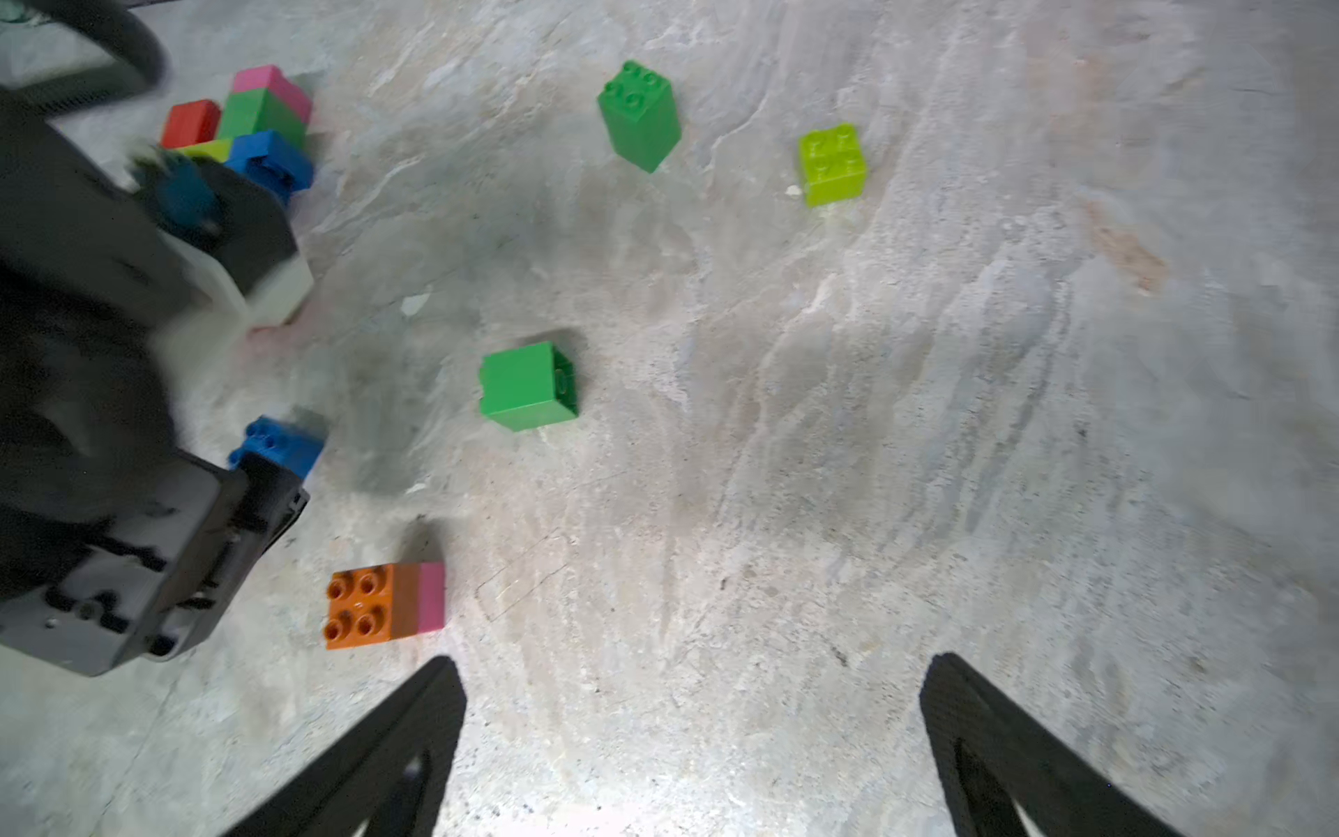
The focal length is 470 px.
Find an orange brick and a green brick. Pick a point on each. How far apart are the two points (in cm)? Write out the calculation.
Orange brick: at (374, 594), depth ≈ 21.4 cm
Green brick: at (634, 100), depth ≈ 27.2 cm
Difference in the image plane ≈ 27.1 cm
Depth difference = 27.2 - 21.4 = 5.8 cm
Straight-line distance = sqrt(difference in the image plane^2 + depth difference^2) = sqrt(27.1^2 + 5.8^2) = 27.7 cm
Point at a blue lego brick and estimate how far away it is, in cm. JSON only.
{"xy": [262, 146], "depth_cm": 31.8}
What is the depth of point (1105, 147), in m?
0.265
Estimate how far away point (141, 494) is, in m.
0.143
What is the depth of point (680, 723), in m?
0.219
